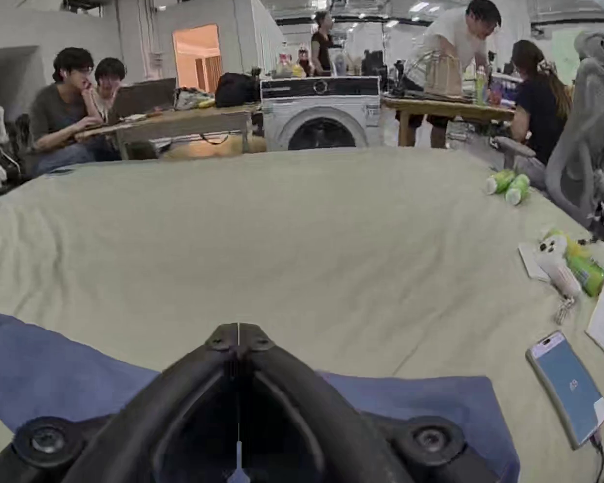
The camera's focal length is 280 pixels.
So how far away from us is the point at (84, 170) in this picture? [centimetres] About 94.7 cm.
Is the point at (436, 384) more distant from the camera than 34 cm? No
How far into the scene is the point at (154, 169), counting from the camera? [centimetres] That's 91.4 cm.
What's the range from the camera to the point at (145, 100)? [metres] Roughly 1.216 m from the viewpoint.
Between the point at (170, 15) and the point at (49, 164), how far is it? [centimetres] approx 587.0 cm
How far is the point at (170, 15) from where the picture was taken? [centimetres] Depth: 429.6 cm.
